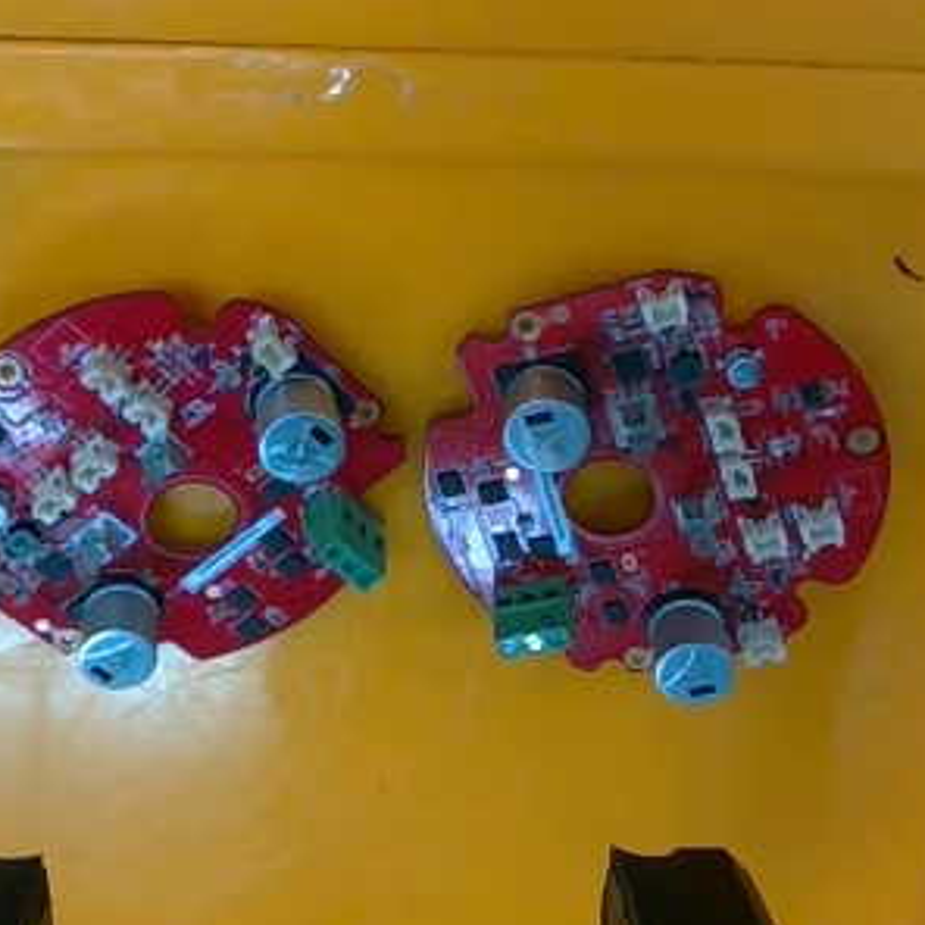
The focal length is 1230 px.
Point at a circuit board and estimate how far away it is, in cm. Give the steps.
Position in the image: (754, 464)
Opposite edges: (426, 470), (889, 470)
Span in pixels = 889 − 426 = 463 px
Physical span ≈ 9.1 cm
Distance = focal length × physical span / span in pixels = 1230 × 9.1 / 463 = 24.2 cm
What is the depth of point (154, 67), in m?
0.160
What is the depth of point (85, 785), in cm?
29.2
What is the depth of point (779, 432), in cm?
23.8
